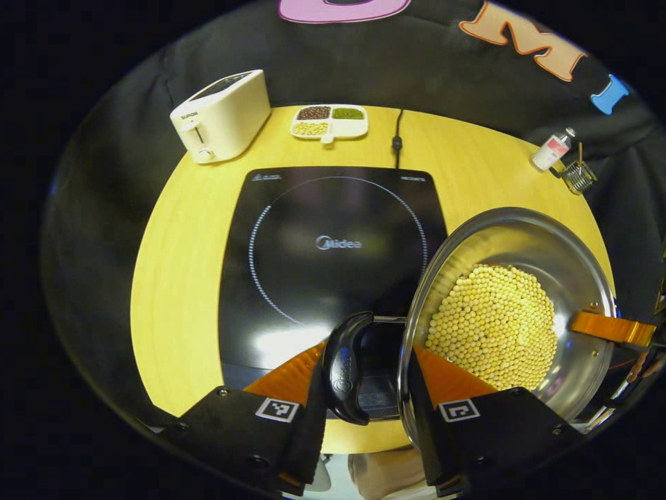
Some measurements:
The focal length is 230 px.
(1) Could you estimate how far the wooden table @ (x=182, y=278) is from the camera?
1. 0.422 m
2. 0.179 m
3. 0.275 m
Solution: 3
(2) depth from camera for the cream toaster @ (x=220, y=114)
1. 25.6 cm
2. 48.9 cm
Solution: 1
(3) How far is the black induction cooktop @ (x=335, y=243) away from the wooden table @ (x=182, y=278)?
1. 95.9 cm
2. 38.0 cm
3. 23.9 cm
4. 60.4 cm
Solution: 3
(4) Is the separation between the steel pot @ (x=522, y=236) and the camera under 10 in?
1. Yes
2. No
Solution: 1
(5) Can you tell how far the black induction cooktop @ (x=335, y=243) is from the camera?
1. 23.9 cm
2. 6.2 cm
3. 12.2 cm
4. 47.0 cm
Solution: 1
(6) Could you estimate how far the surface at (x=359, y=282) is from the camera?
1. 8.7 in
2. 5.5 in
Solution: 1
